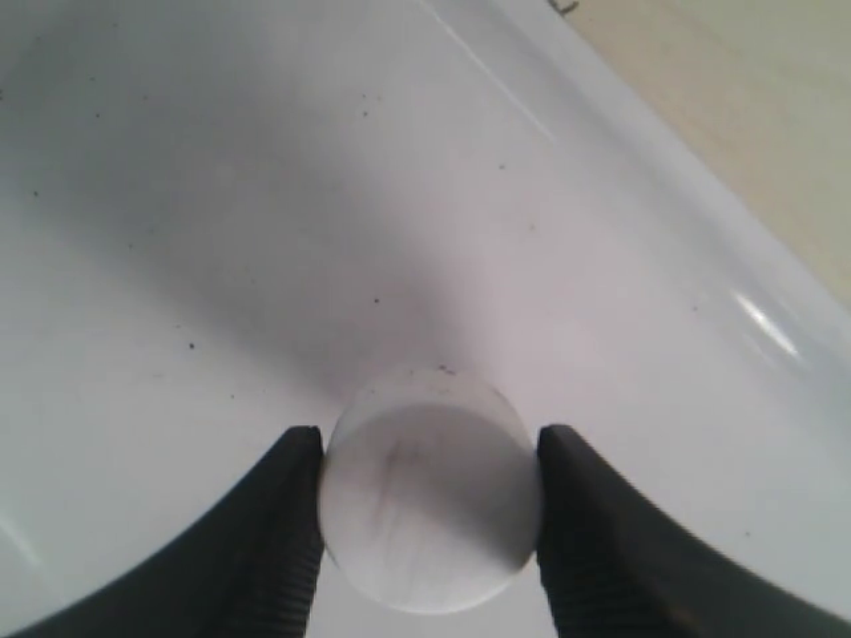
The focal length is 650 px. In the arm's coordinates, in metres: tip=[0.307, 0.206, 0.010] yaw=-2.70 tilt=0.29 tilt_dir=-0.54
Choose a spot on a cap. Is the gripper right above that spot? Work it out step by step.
Cap: pixel (428, 511)
Going straight down, the gripper lands at: (432, 477)
Offset right in the image ≈ 0.002 m
Offset up in the image ≈ 0.005 m (measured in the arm's xy plane; from this camera angle, the point appears below the landing spot)
Image right, in the arm's axes = (cos(yaw), sin(yaw)) = (cos(-2.70), sin(-2.70)) = (-0.904, -0.427)
Image up, in the arm's axes = (-sin(yaw), cos(yaw)) = (0.427, -0.904)
Move = offset right · image right + offset up · image up = 0.002 · (-0.904, -0.427) + 0.005 · (0.427, -0.904) = (0.000, -0.005) m
Goal = tip + move = (0.307, 0.206) + (0.000, -0.005) = (0.307, 0.201) m
Length of the move = √(0.000² + (-0.005)²) = 0.005 m
Lined up (within 0.02 m)? 0.005 < 0.02, so yes
